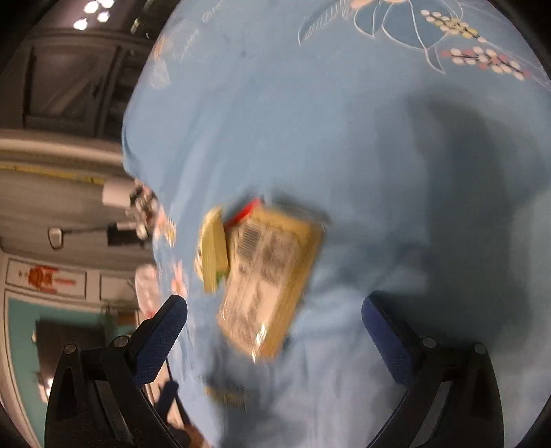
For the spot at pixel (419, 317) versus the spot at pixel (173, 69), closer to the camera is the spot at pixel (419, 317).
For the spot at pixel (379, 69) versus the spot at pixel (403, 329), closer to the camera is the spot at pixel (403, 329).
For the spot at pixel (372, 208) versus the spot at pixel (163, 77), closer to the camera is the spot at pixel (372, 208).
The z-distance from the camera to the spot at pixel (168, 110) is 396 mm.
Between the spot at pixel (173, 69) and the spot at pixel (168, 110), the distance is 105 mm.
